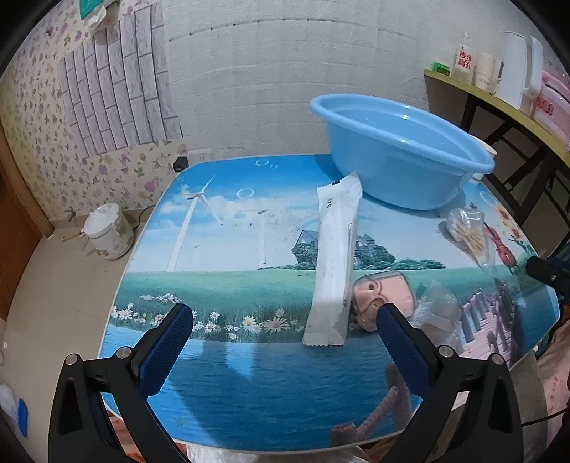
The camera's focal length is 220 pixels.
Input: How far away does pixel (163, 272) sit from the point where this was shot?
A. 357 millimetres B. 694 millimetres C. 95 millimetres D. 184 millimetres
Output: D.
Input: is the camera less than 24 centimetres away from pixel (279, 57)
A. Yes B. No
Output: B.
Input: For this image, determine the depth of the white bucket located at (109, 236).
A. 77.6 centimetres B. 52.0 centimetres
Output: A.
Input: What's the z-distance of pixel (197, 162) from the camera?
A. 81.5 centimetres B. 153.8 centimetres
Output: A.
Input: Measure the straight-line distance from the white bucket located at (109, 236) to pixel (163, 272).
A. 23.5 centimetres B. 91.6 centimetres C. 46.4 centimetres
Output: B.
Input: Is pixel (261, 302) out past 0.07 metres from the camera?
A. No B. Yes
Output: B.
